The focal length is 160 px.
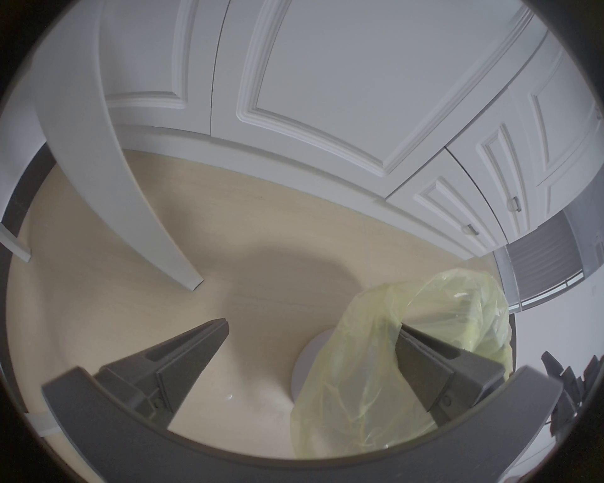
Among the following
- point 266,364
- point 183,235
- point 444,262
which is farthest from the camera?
point 444,262

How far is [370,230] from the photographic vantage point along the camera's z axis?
0.426 m

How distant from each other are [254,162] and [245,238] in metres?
0.162

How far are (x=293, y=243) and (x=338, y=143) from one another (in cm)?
20.7

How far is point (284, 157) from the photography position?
30.2 centimetres

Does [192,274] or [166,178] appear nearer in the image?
[192,274]

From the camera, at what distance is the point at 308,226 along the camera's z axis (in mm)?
354

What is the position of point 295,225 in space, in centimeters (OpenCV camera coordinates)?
(-1.4, -3.5, 34.1)

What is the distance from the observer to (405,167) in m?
0.277

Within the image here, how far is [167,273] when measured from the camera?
12.8 centimetres

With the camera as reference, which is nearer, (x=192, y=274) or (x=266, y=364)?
(x=192, y=274)

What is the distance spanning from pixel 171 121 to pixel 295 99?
23.5cm

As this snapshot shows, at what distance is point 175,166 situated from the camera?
289 mm

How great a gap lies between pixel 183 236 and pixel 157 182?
0.152 metres

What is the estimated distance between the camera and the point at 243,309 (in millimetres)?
237

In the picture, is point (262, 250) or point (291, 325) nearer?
point (291, 325)

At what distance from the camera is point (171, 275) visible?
13.7 centimetres

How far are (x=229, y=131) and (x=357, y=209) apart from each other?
1.153ft

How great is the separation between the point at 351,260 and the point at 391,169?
0.212 meters

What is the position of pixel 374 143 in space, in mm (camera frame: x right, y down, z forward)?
(129, -174, 248)

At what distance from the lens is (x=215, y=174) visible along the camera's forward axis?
32.0 cm

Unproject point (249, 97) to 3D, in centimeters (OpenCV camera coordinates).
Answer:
(-8.0, -22.2, 19.2)

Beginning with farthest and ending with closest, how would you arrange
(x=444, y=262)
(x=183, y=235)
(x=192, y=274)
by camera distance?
(x=444, y=262) → (x=183, y=235) → (x=192, y=274)
